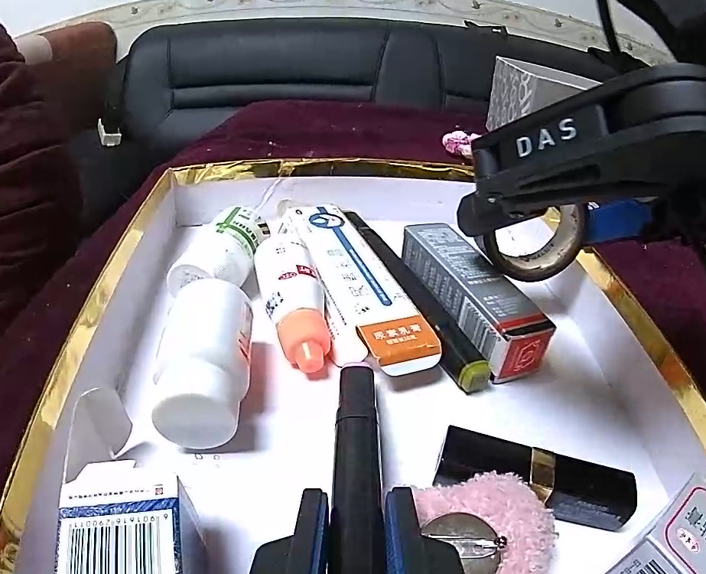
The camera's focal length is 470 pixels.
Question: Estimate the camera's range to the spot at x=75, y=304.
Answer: 21.6 centimeters

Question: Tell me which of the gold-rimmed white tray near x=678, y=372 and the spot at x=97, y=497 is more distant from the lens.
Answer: the gold-rimmed white tray near x=678, y=372

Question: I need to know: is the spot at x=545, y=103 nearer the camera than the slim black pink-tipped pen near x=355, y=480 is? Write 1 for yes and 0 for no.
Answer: 0

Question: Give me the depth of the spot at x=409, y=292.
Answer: 21.5 centimeters

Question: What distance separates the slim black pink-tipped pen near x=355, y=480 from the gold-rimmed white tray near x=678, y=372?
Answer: 13.6 centimeters

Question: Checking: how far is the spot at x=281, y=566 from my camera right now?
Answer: 7.7 centimeters

